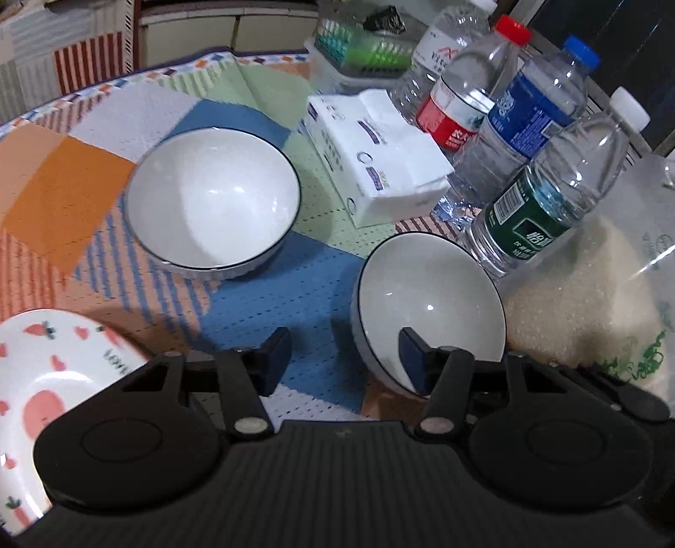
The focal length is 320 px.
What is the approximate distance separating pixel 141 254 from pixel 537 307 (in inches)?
12.44

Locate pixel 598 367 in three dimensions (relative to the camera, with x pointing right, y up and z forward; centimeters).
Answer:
(17.9, -6.7, 15.7)

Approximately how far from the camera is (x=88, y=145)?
229 millimetres

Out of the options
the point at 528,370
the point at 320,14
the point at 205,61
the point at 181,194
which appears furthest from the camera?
the point at 205,61

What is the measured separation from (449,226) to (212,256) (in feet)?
0.74

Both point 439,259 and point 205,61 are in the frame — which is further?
point 205,61

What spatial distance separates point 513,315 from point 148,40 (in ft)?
3.88

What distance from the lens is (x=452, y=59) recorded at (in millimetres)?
230

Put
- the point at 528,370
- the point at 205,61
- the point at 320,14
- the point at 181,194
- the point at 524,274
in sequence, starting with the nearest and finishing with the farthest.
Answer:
the point at 528,370, the point at 181,194, the point at 524,274, the point at 320,14, the point at 205,61

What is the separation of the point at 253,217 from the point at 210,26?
3.339 ft

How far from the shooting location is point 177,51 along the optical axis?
0.79 meters

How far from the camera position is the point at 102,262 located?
19.5 centimetres

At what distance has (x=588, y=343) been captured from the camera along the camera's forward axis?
0.17 meters

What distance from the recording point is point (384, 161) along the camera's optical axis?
0.830 ft

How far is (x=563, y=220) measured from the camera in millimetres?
190

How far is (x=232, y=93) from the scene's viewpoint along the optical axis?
0.31 metres

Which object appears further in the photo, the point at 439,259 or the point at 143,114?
the point at 143,114

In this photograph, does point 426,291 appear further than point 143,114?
No

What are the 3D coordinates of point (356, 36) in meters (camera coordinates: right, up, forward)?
(0.019, 0.249, 0.265)

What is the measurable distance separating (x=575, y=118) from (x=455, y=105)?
11.3 cm

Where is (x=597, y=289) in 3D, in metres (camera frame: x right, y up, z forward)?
(0.182, -0.013, 0.167)

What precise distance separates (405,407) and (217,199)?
0.700 ft

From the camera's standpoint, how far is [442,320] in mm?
230
